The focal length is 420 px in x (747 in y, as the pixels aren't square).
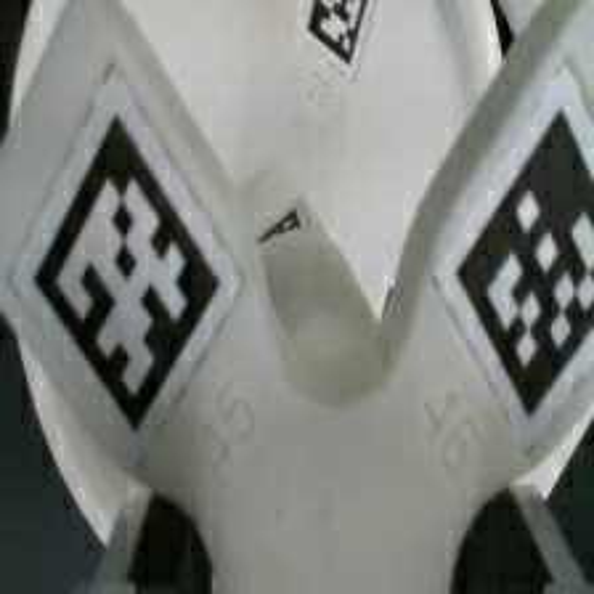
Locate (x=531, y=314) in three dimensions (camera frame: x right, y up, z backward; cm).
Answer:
(3.7, -0.2, -6.7)

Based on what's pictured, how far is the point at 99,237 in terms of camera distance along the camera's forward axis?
0.061m

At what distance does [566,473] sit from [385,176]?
158 mm

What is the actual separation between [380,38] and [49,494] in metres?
0.188

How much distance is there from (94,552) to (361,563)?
17.3 cm

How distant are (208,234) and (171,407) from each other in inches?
0.69

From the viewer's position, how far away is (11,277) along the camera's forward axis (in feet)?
0.199

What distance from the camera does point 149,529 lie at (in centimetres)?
7.0

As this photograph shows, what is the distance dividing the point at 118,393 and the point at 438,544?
0.187 ft

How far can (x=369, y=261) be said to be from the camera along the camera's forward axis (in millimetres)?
198

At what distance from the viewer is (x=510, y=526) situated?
0.236ft

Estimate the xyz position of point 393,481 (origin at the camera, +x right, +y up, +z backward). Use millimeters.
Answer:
(16, -18, -73)

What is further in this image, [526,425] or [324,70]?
[324,70]

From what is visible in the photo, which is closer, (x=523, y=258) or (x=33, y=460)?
(x=523, y=258)

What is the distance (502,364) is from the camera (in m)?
0.068

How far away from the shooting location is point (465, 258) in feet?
0.212

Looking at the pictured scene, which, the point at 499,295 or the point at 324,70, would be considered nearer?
the point at 499,295

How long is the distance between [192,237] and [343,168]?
5.24 inches

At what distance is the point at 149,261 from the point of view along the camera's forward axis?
6.2cm

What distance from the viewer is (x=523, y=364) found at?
6.9 cm

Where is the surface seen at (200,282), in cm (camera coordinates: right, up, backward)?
(-1.5, 0.1, -6.4)
